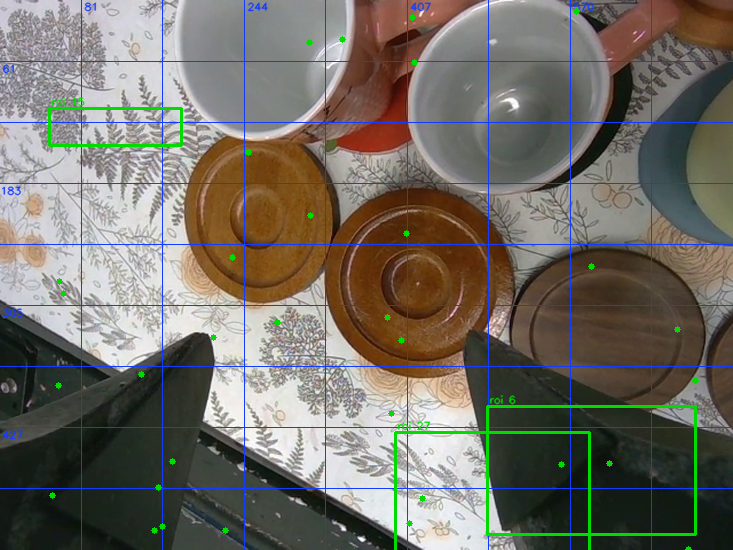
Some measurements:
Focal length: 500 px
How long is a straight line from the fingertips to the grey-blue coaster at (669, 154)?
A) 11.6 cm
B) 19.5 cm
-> B
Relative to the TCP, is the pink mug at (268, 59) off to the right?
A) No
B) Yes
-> A
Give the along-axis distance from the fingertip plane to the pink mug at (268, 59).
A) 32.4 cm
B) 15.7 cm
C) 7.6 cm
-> B
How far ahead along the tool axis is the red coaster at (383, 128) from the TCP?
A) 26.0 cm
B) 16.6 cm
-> B
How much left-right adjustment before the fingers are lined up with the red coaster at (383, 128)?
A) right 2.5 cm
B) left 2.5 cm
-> A
